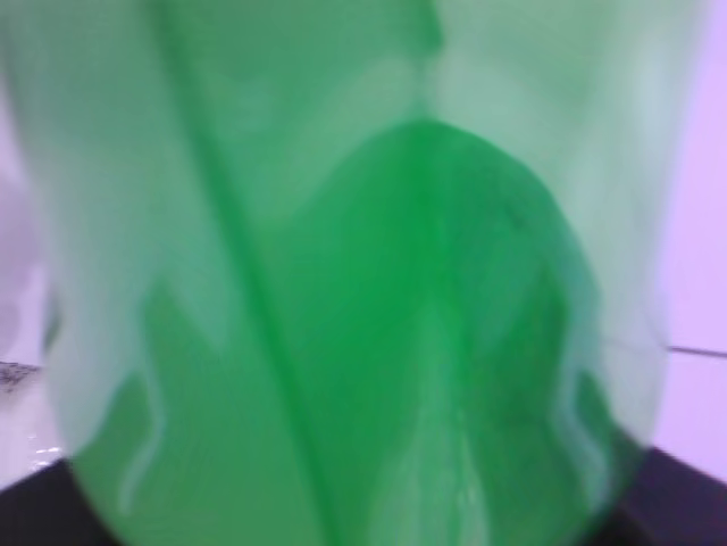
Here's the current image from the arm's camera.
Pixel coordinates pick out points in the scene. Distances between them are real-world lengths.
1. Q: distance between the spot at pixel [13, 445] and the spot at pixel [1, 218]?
0.107 metres.
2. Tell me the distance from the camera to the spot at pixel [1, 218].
0.255 metres.
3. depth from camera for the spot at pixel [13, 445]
0.266 metres.
